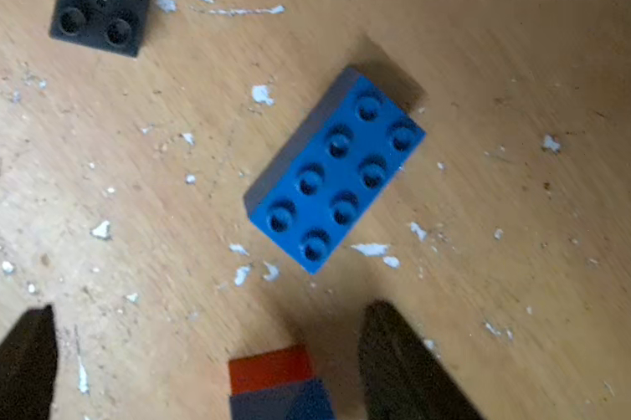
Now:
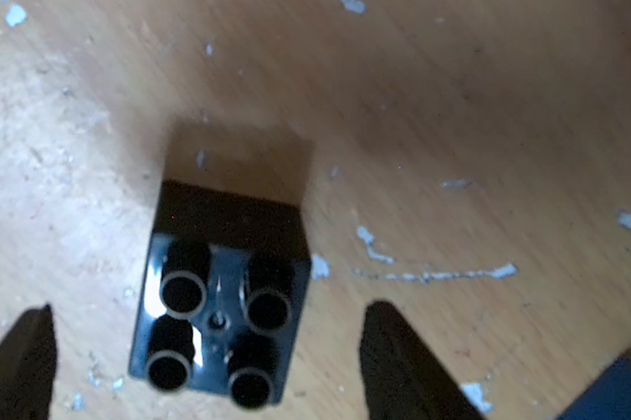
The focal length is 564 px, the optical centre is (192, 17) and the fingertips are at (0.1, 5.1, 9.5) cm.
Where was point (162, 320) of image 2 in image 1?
out of view
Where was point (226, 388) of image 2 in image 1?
[105, 33]
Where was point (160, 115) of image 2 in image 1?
out of view
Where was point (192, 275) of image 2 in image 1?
out of view
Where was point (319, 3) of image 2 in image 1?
out of view
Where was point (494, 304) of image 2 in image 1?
[272, 32]
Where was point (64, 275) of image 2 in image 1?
[12, 6]
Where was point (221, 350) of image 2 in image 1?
[104, 18]
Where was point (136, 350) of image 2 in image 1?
[53, 16]
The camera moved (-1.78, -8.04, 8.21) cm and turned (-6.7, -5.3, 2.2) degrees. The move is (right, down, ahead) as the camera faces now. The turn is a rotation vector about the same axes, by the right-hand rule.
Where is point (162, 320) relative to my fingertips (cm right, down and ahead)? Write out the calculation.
In image 1: out of view, so can't triangulate
Depth ≈ 11.0 cm
Right of the camera ≈ -0.6 cm
Down from the camera ≈ 5.5 cm
Offset = (right, down, depth) - fingertips = (-0.6, 5.5, 11.0) - (0.1, 5.1, 9.5) = (-0.7, 0.4, 1.5) cm
If I closed now, would that point be between the fingertips? maybe
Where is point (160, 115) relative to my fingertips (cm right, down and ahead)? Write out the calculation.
In image 1: out of view, so can't triangulate
Depth ≈ 12.0 cm
Right of the camera = (x - centre x) * depth / focal length = (160 - 192) * 12.0 / 564 = -0.7 cm
Down from the camera = (y - centre y) * depth / focal length = (115 - 17) * 12.0 / 564 = 2.1 cm
Offset = (right, down, depth) - fingertips = (-0.7, 2.1, 12.0) - (0.1, 5.1, 9.5) = (-0.8, -3.0, 2.5) cm
If I closed now, would that point be between the fingertips? no
